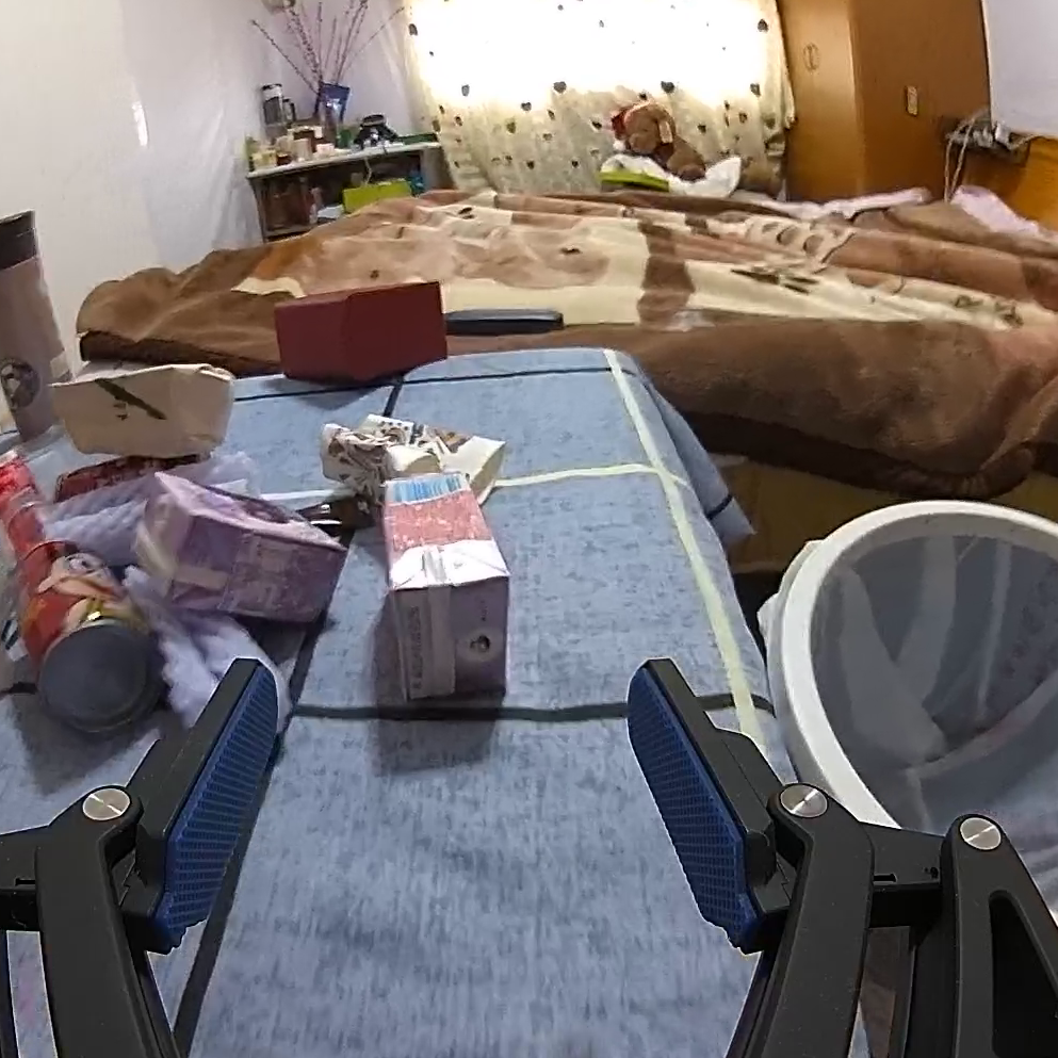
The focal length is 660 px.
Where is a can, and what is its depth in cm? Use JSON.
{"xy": [91, 646], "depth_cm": 20.4}
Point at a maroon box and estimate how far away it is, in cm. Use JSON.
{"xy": [369, 332], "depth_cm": 46.8}
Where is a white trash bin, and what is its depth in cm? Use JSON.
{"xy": [961, 660], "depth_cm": 28.2}
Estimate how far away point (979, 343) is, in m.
0.554
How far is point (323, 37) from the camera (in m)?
2.183
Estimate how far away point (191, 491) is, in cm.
24.0
